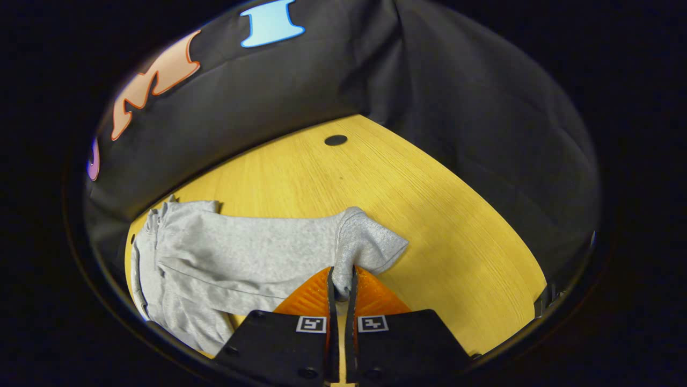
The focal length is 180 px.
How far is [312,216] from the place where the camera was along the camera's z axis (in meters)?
0.254

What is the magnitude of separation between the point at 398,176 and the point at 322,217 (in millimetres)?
153

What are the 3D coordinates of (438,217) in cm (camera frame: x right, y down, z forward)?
(13.9, 3.3, 22.4)

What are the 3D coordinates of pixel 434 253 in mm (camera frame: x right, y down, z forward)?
(116, 81, 189)

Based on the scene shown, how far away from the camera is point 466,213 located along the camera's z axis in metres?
0.220

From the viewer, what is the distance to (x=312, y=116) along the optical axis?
1.421 feet

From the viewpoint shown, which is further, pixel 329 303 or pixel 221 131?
pixel 221 131

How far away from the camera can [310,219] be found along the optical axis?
0.237 metres

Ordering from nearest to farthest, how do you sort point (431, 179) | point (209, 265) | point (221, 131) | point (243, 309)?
point (243, 309)
point (209, 265)
point (431, 179)
point (221, 131)

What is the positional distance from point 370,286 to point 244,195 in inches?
12.10

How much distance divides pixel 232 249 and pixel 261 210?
0.314 feet

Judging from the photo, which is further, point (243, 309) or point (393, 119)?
point (393, 119)

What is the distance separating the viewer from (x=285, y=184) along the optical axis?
1.018 feet

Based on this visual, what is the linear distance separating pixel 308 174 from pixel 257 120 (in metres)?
0.248

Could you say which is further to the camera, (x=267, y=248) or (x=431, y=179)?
(x=431, y=179)

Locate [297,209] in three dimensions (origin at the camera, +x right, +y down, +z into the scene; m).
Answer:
(-0.073, 0.021, 0.266)

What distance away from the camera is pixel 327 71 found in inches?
13.65

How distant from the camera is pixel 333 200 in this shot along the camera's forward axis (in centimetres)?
26.9

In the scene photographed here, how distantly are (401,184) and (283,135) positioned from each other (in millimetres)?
368

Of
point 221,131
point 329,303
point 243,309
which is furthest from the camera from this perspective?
point 221,131

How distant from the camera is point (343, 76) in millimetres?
373

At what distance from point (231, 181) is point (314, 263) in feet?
1.010

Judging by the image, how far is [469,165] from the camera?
1.590 ft
